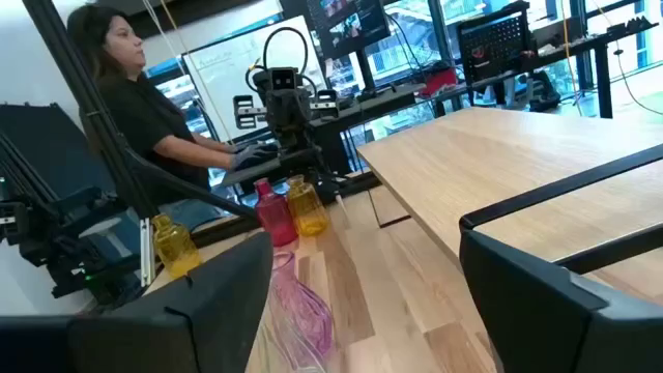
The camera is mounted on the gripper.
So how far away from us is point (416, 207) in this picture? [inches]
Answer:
10.0 in
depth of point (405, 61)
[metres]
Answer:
3.403 m
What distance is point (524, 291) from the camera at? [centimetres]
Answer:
7.6 cm
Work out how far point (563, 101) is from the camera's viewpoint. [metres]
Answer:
3.373 m
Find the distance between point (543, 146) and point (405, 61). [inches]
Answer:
133.6 in
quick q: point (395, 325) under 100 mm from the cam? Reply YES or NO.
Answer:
NO
